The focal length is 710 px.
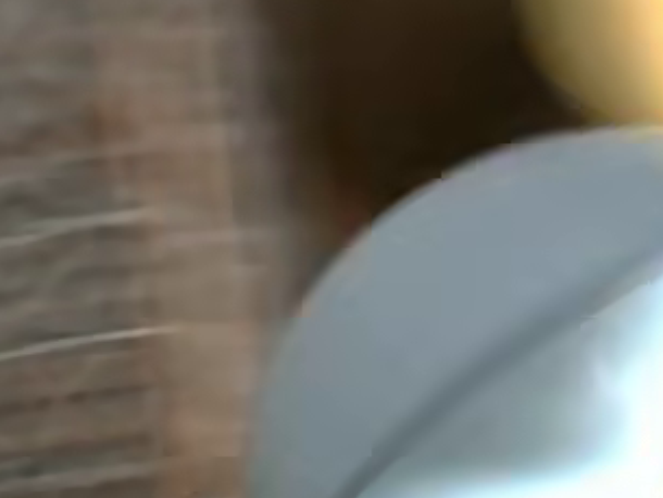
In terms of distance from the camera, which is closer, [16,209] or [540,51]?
[540,51]

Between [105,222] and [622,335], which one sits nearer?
[622,335]

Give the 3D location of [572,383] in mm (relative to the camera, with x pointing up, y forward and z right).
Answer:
(-23, 122, 40)

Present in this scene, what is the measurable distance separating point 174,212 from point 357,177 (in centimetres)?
8.2

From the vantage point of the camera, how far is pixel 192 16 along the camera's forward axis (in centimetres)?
32.6

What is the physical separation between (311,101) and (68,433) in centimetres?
18.7

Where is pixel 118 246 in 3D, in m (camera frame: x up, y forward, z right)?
(0.001, 0.315, -0.098)

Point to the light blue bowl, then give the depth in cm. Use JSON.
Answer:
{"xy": [581, 401], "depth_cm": 12.4}

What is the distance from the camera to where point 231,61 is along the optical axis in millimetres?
321

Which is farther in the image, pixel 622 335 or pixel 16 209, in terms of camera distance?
pixel 16 209

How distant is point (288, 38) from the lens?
32.0 cm

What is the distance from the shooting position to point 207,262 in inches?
12.07

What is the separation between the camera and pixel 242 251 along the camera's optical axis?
0.306 meters

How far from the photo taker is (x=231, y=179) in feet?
1.021

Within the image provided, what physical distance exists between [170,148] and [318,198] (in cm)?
7.2

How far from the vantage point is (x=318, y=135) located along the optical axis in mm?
311

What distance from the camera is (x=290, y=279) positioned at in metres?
0.302

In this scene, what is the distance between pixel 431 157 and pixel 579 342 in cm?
19.1
